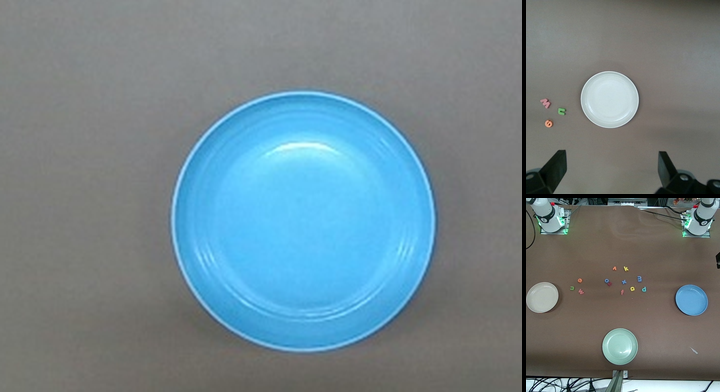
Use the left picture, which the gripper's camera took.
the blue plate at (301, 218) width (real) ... 19.7 cm
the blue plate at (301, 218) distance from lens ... 58.8 cm
